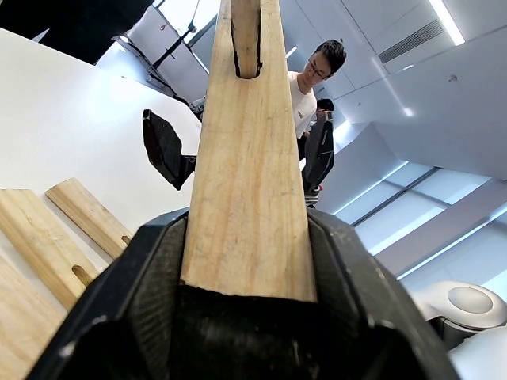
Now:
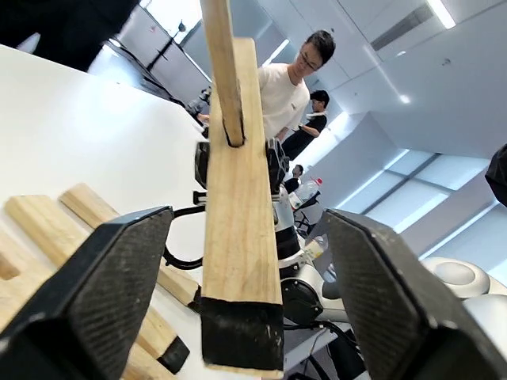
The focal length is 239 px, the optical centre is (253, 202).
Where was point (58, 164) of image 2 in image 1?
[48, 156]
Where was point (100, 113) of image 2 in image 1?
[99, 105]
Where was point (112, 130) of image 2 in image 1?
[111, 123]
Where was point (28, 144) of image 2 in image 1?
[18, 132]
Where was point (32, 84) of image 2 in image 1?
[30, 69]
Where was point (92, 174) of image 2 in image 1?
[85, 169]
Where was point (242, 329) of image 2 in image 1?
moved
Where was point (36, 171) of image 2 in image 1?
[22, 162]
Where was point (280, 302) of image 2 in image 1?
moved
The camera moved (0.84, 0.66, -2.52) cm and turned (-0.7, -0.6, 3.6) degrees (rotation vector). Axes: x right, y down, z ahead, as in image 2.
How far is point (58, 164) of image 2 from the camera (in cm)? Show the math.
In image 1: (48, 156)
Lens distortion: small
Corrected for the turn = (48, 156) rotated by (0.7, 0.6, -3.6) degrees = (49, 166)
Parallax in x = 49 - 58 = -9 px, too small to triangulate
Estimated depth ≈ 35.2 cm
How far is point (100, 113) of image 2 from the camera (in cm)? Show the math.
In image 1: (99, 105)
Lens distortion: small
Corrected for the turn = (99, 105) rotated by (0.7, 0.6, -3.6) degrees = (96, 112)
Parallax in x = 96 - 100 = -4 px, too small to triangulate
Estimated depth ≈ 56.4 cm
